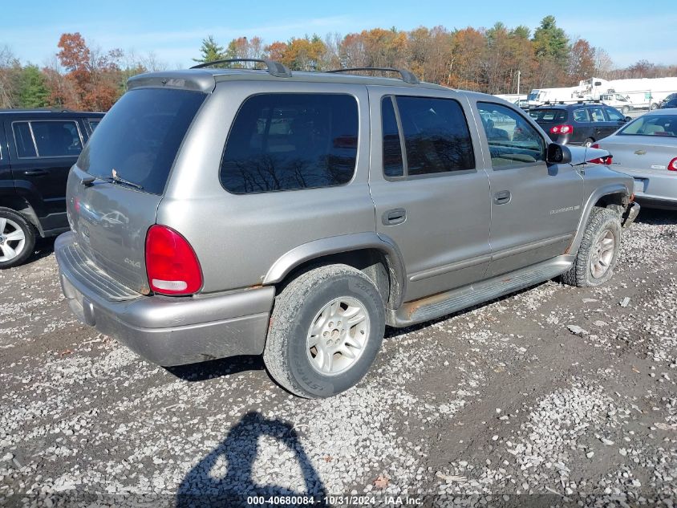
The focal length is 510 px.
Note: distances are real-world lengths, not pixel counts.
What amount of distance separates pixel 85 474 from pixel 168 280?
105cm

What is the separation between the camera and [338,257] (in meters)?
3.22

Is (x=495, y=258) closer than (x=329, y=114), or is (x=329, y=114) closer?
(x=329, y=114)

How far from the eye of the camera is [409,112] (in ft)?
11.3

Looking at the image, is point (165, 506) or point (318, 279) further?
point (318, 279)

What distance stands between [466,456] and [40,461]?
7.34ft

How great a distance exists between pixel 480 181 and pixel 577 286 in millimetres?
2143

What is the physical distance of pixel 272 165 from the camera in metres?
2.82

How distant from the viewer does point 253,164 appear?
277cm

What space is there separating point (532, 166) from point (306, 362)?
2.51m

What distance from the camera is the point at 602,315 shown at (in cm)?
448

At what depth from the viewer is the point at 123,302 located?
2761mm

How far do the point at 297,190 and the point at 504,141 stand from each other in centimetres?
206

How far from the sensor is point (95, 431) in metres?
2.90

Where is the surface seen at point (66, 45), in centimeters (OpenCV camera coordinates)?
(-2748, -2105, 5124)

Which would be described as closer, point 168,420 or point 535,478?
point 535,478

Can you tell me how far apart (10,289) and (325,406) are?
3.92 metres

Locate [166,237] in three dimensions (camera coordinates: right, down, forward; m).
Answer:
(-0.86, -0.08, 2.55)

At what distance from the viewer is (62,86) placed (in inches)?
1987

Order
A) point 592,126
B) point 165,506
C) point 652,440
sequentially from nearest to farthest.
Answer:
point 165,506
point 652,440
point 592,126

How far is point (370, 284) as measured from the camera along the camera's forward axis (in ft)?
10.5

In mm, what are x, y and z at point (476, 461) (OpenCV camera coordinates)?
(722, 1080, 2648)

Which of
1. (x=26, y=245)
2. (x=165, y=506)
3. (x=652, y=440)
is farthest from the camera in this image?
(x=26, y=245)
